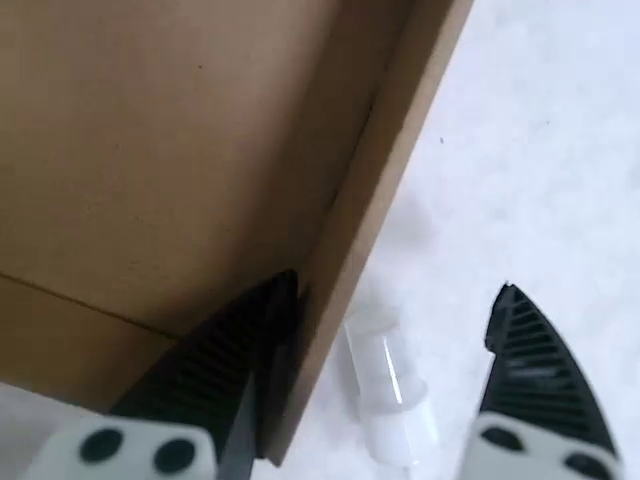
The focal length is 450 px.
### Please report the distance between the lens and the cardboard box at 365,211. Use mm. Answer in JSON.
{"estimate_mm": 96}

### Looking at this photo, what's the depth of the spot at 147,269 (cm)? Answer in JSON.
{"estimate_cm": 14}

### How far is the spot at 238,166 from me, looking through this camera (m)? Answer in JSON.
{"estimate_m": 0.14}

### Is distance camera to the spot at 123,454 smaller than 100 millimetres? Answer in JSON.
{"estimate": true}

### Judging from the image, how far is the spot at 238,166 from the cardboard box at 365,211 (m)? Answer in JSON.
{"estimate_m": 0.06}

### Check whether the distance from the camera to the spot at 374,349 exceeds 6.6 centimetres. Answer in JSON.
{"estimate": true}

